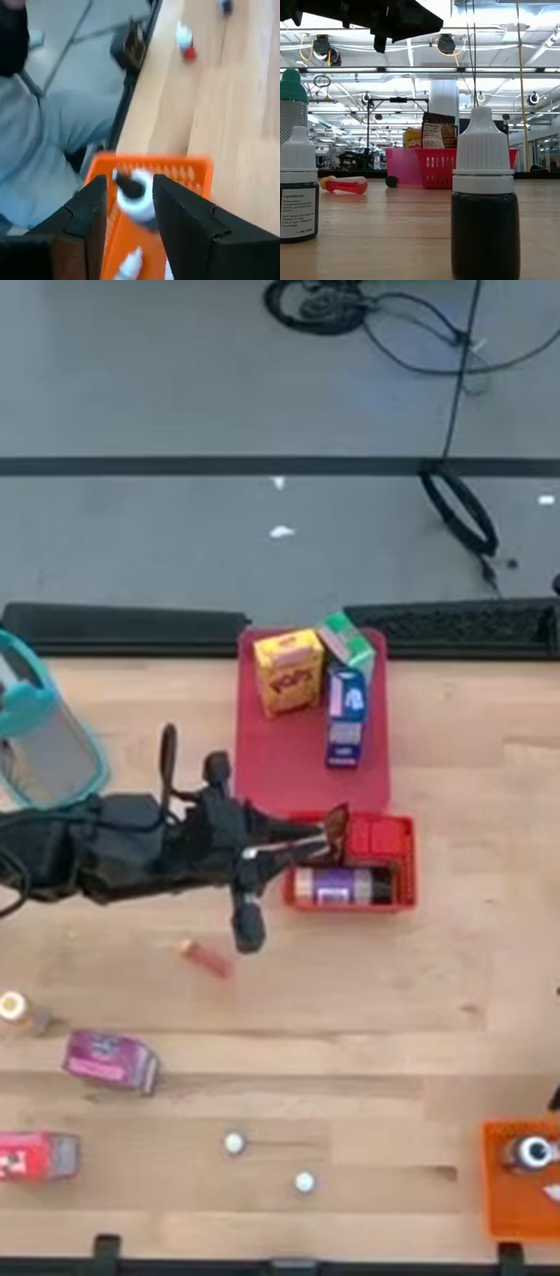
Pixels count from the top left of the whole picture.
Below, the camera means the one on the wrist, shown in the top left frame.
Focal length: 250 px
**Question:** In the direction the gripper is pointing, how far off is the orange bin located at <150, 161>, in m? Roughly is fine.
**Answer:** Approx. 0.10 metres

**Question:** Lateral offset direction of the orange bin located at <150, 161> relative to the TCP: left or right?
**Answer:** Right

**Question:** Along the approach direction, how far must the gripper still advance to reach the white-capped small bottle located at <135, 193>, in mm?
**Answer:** Approx. 34 millimetres

